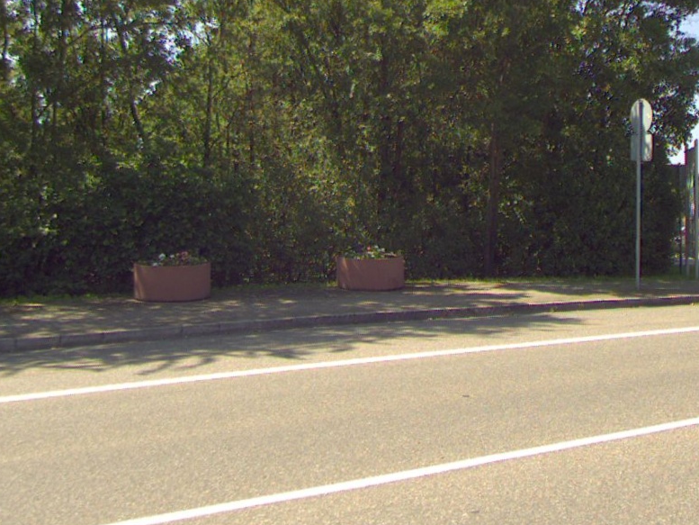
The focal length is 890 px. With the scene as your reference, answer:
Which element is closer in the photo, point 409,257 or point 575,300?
point 575,300

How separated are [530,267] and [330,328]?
9.66 m

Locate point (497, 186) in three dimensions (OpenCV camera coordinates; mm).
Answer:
(3385, -1663, 20247)

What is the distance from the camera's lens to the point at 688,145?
1908 centimetres

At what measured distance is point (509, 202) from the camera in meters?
19.3

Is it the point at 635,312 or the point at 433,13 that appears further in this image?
the point at 433,13

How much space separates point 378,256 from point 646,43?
816cm

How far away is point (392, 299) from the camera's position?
13164 millimetres

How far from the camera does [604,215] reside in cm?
1912

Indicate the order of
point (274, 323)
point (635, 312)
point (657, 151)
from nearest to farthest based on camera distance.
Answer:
point (274, 323), point (635, 312), point (657, 151)

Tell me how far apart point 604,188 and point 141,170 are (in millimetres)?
10141

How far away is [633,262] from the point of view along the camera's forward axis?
20.1m

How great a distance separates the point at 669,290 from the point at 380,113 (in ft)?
23.7

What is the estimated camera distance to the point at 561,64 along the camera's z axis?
62.0 ft

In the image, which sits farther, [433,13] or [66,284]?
[433,13]

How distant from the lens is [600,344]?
31.4ft

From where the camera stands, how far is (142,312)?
11463mm

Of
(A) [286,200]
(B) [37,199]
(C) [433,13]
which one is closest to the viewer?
(B) [37,199]

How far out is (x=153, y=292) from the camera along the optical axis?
13206 mm

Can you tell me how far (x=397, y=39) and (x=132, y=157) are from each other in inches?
211

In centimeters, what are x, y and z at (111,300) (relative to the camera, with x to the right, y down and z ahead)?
(-341, 50, 1265)

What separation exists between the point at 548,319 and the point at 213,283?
5711 mm

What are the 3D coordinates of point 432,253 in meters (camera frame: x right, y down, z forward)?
(1.71, -0.21, 18.62)
